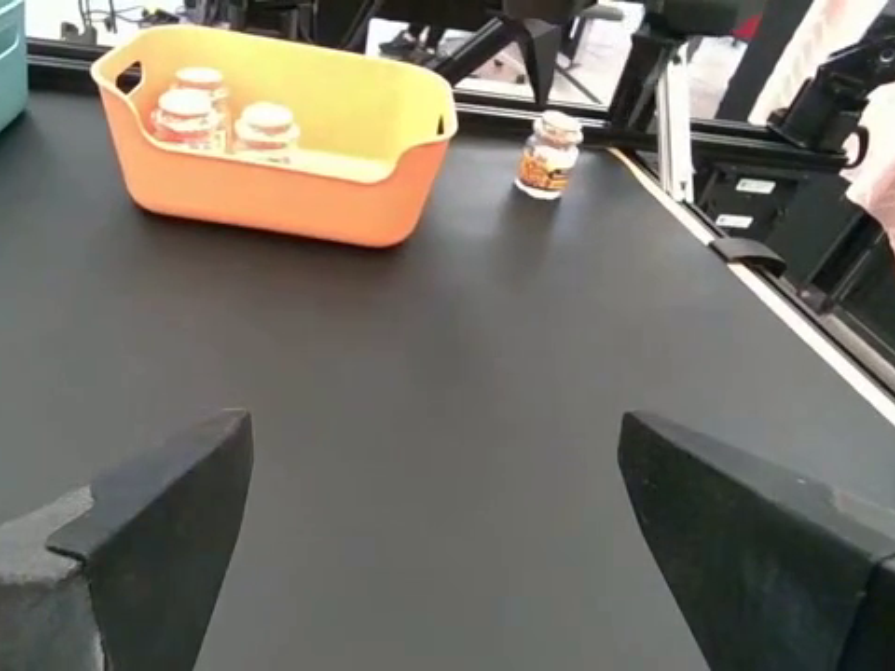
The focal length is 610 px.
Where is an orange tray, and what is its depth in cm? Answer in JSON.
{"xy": [371, 103], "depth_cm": 44.5}
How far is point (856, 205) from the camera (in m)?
1.939
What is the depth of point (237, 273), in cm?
34.3
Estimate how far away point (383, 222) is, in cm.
36.6
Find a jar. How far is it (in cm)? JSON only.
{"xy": [550, 150], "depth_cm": 46.3}
